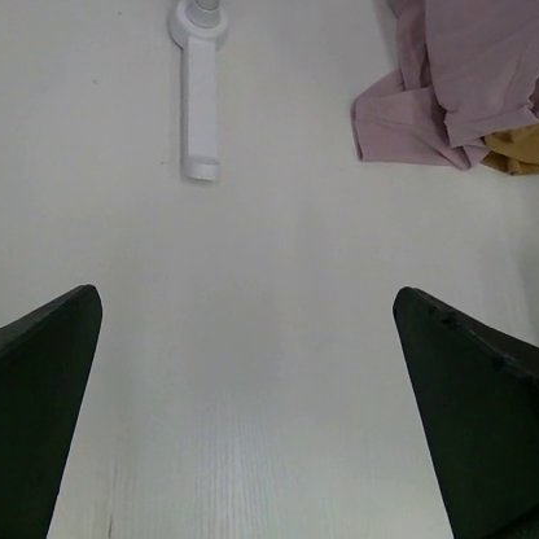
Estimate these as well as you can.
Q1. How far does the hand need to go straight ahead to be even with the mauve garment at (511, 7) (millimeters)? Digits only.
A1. 362

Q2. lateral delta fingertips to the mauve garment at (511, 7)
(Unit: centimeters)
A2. 22.5 right

